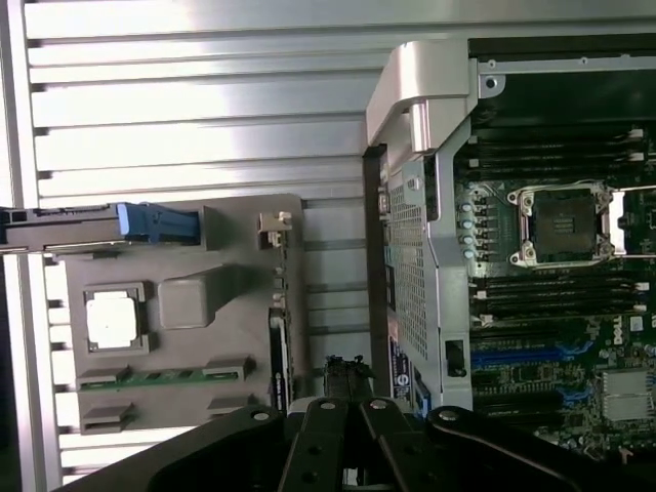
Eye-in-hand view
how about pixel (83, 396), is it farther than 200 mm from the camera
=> Yes
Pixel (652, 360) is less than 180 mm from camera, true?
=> No
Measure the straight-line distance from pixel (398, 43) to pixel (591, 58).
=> Looks like 200 mm.
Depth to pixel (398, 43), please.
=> The camera is 373 mm from pixel (398, 43).
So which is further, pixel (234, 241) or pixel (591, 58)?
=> Farther: pixel (234, 241)
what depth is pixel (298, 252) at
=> It's about 374 mm away.
